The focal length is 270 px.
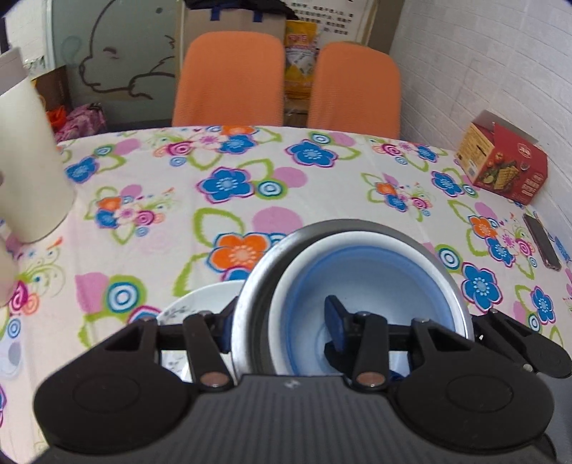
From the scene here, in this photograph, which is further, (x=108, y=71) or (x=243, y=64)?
(x=108, y=71)

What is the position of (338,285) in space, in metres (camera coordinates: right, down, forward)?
(0.025, 0.028, 0.153)

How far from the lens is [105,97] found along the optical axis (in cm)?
107.9

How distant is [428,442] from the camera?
37 mm

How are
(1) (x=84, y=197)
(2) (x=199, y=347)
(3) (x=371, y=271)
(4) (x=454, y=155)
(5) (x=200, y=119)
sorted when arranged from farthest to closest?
(5) (x=200, y=119), (4) (x=454, y=155), (1) (x=84, y=197), (3) (x=371, y=271), (2) (x=199, y=347)

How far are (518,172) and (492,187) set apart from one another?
8.4 cm

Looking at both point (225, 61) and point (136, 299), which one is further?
point (225, 61)

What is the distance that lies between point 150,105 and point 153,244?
1.372m

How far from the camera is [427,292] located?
5.77 inches

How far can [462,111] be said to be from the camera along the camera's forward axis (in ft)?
2.439

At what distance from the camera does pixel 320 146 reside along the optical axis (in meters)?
0.476

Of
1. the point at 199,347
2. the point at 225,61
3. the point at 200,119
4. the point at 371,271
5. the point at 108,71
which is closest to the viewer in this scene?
the point at 199,347

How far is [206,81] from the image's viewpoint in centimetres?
74.0

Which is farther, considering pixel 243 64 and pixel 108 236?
pixel 243 64

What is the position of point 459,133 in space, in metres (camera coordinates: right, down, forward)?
(0.594, -0.379, 0.780)

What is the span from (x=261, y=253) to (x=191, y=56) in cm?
79.7

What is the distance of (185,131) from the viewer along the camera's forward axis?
17.77 inches

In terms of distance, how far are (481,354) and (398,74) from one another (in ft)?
3.613

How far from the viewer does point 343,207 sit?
37.1 centimetres

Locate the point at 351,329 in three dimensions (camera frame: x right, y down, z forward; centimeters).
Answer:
(2.2, 3.6, 9.9)

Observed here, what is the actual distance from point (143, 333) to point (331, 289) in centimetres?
10.4

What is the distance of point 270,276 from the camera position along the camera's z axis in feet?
0.409

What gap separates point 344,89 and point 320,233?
90.1 cm
